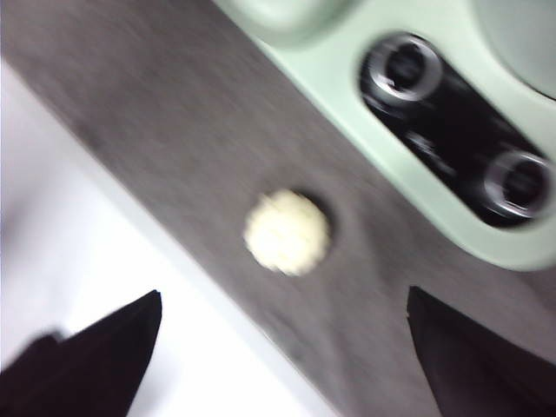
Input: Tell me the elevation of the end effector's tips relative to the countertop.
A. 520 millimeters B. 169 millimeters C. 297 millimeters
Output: B
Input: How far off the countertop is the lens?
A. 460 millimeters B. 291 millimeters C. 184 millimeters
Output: B
